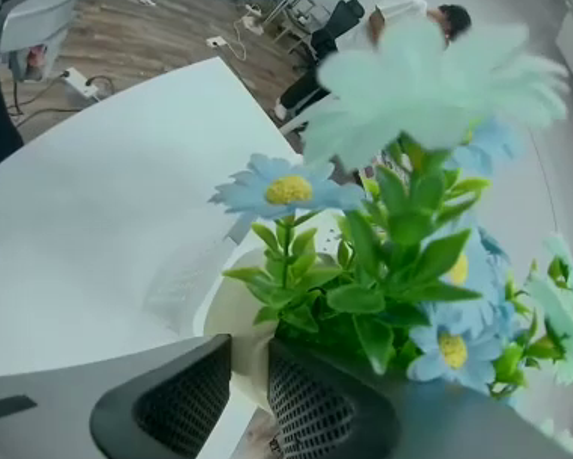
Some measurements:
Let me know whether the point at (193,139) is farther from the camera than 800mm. no
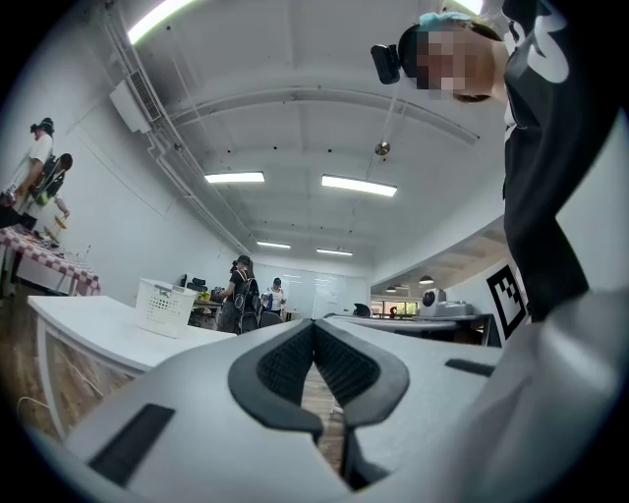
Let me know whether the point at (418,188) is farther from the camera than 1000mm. yes
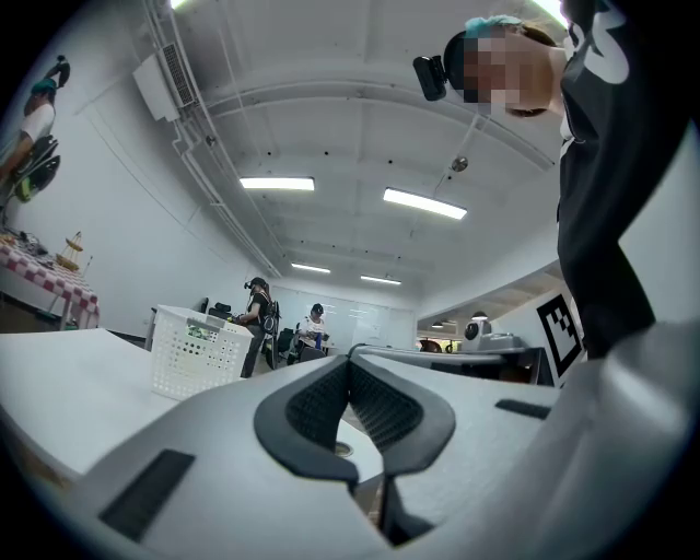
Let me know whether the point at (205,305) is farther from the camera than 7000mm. no
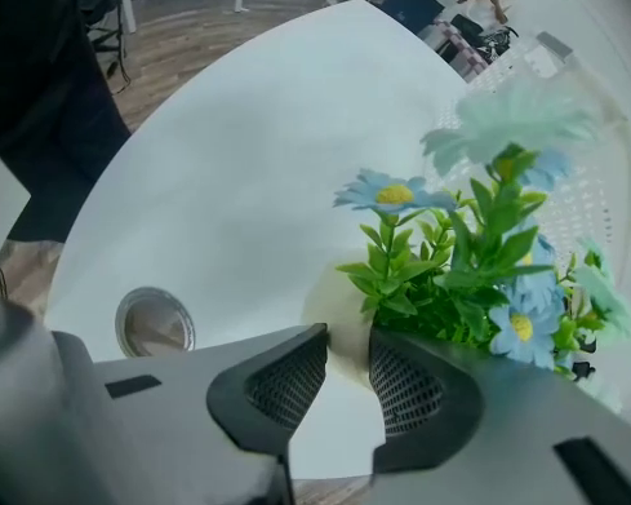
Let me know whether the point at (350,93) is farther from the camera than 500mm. no
